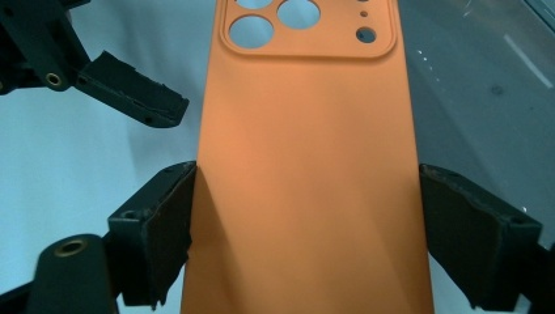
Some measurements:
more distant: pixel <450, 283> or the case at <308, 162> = pixel <450, 283>
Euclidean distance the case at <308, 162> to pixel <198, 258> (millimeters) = 40
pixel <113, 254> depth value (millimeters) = 60
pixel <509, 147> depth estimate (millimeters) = 172
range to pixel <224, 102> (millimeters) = 87
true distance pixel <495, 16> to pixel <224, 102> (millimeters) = 231
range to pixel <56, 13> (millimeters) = 97
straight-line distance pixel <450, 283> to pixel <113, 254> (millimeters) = 156
